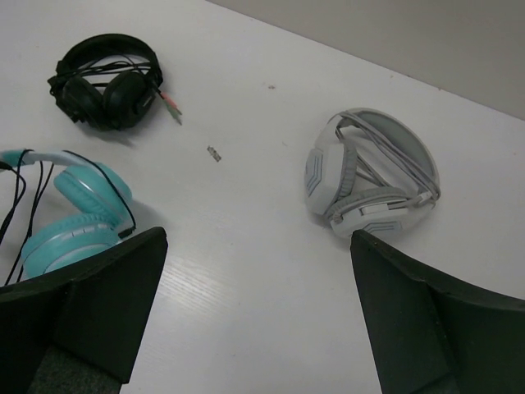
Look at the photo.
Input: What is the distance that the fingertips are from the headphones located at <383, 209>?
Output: 0.278 m
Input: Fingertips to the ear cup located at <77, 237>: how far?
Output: 0.256 m
